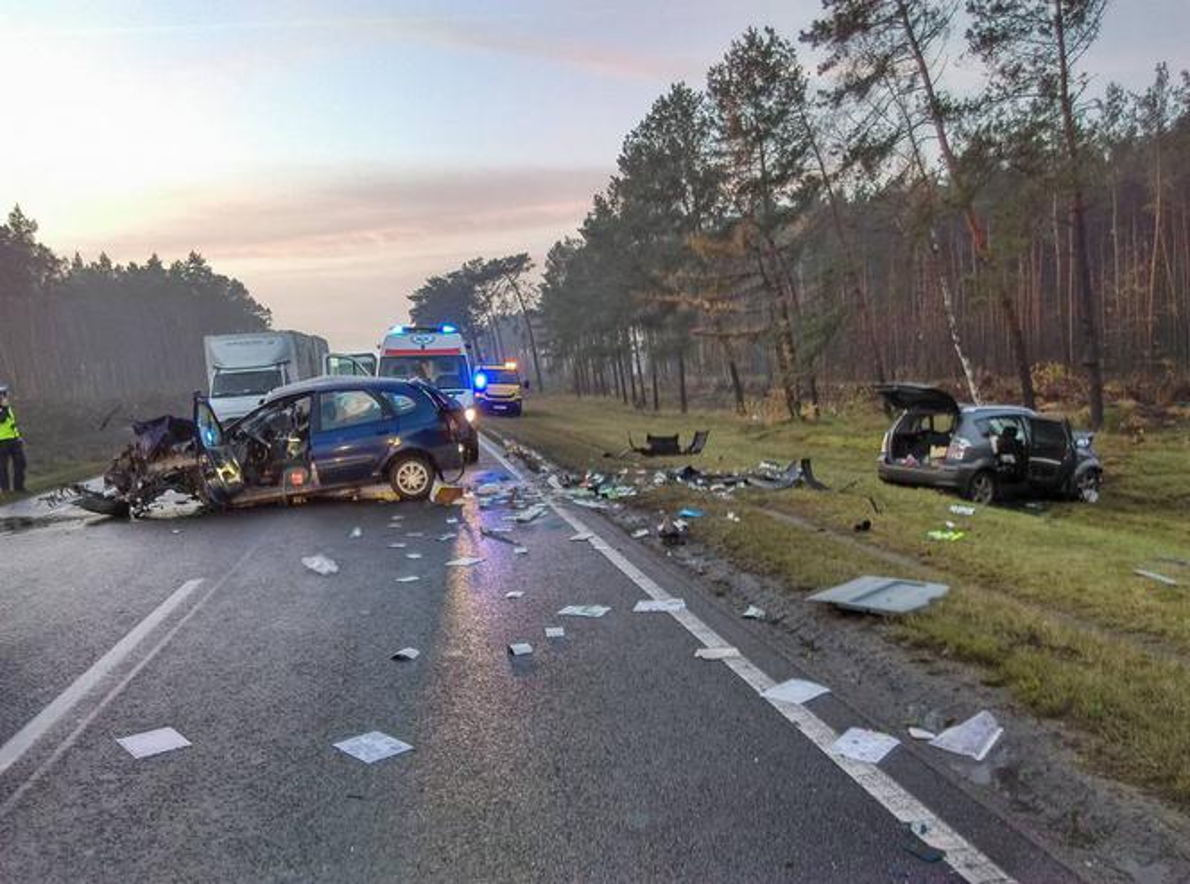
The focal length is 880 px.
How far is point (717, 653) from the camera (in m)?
5.445
